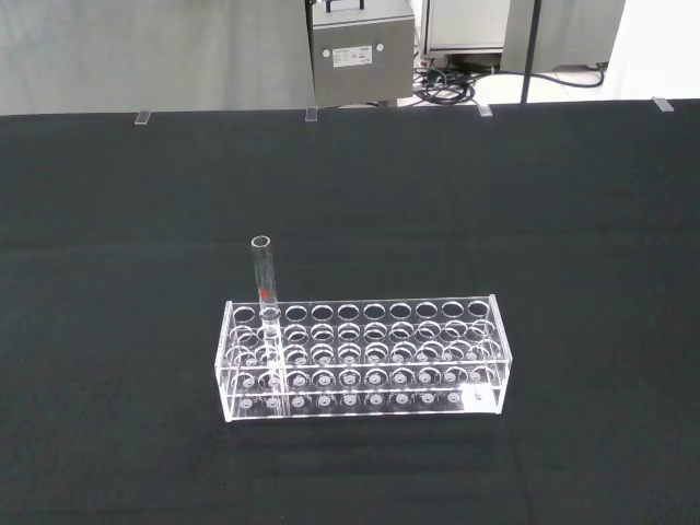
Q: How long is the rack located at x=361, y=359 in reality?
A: 25.0 centimeters
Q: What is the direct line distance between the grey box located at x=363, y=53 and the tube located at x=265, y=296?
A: 149.4 centimeters
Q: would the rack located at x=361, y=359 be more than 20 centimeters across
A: no
